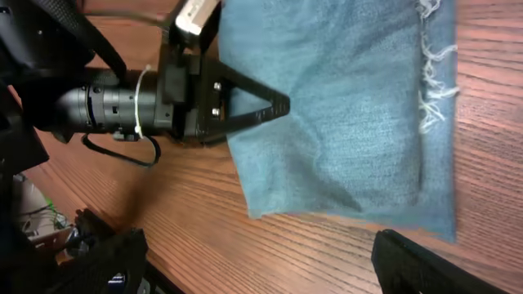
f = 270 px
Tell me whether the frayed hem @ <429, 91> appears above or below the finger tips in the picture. The frayed hem @ <429, 91> appears above the finger tips in the picture.
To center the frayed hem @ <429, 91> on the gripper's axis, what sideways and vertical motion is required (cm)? Shift 13.2 centimeters right and 2.5 centimeters up.
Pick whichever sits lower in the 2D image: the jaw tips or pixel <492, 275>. Pixel <492, 275> is lower in the 2D image.
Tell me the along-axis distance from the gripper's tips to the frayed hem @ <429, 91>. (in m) 0.134 meters or so.
